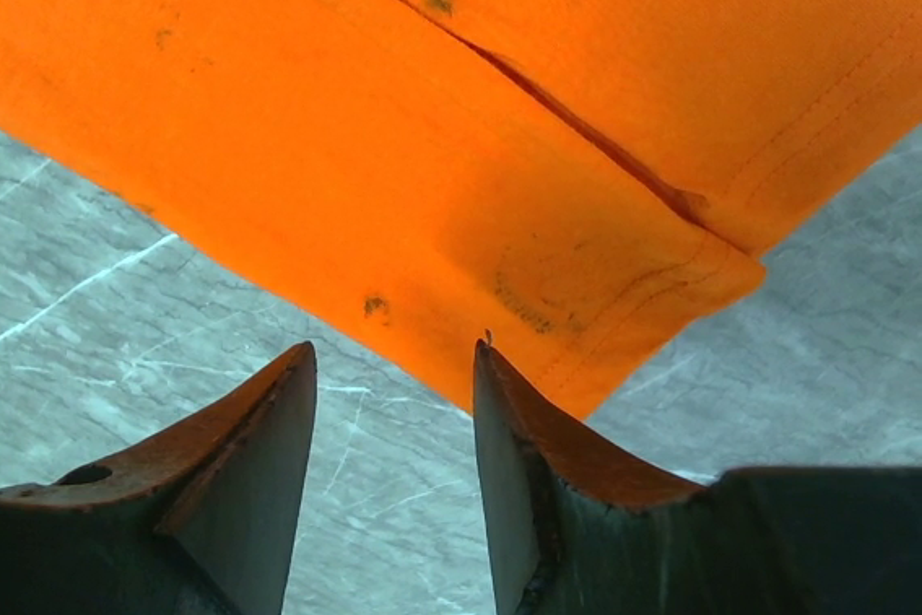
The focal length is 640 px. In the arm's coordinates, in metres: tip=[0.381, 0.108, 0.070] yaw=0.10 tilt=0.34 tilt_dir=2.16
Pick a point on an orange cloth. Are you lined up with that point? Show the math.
Orange cloth: at (537, 119)
Going straight down, the gripper lands at: (426, 249)
Offset right in the picture ≈ 0.029 m
Offset up in the picture ≈ 0.042 m
Picture right, in the arm's axes = (cos(yaw), sin(yaw)) = (cos(0.10), sin(0.10)) = (0.995, 0.100)
Picture up, in the arm's axes = (-sin(yaw), cos(yaw)) = (-0.100, 0.995)
Move = offset right × picture right + offset up × picture up = 0.029 × (0.995, 0.100) + 0.042 × (-0.100, 0.995) = (0.025, 0.045) m
Goal = tip + move = (0.381, 0.108) + (0.025, 0.045) = (0.406, 0.153) m
Length of the move = √(0.025² + 0.045²) = 0.051 m
Lined up (within 0.02 m)? 0.051 ≥ 0.02, so no
